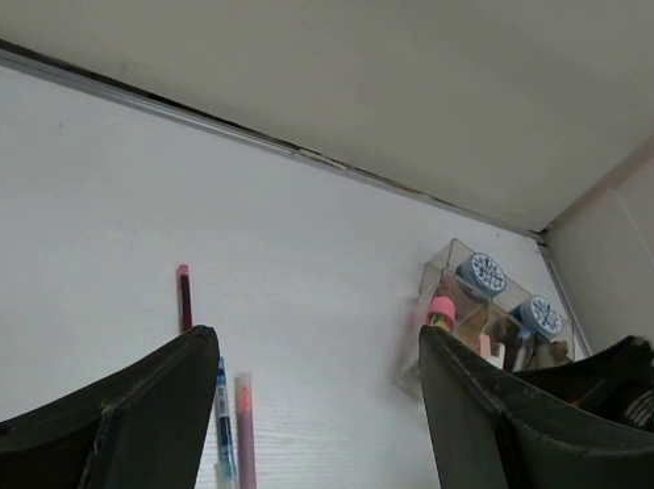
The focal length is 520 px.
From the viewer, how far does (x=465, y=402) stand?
93 millimetres

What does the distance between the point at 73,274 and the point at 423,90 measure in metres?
0.50

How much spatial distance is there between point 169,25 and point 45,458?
62.2 centimetres

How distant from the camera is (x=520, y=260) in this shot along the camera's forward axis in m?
0.90

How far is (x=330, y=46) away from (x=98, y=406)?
2.067ft

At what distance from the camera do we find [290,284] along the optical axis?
59.0cm

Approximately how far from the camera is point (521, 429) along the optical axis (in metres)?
0.07

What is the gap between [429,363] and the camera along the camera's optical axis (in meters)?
0.13

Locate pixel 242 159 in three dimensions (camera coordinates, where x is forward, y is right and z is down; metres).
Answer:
(0.676, -0.109, -0.109)

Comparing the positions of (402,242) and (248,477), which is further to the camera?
(402,242)

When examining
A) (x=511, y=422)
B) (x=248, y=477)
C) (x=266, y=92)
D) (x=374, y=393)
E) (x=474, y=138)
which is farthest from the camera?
(x=474, y=138)

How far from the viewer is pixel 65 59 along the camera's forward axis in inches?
24.20

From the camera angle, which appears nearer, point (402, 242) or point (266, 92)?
point (266, 92)

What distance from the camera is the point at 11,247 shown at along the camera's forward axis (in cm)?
45.1

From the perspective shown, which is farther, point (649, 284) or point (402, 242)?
point (649, 284)

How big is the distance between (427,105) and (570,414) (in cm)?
71.1

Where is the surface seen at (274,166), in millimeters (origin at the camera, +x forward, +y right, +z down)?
(702, -70, -104)

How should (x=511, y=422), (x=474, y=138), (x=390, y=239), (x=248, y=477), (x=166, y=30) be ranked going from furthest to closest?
1. (x=474, y=138)
2. (x=390, y=239)
3. (x=166, y=30)
4. (x=248, y=477)
5. (x=511, y=422)

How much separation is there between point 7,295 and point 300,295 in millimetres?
287

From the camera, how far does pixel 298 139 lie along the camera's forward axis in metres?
0.76

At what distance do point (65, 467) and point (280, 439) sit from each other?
17.16 inches

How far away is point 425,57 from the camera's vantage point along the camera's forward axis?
0.68 metres

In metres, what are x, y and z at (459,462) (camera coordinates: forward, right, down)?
(0.098, 0.026, 0.043)
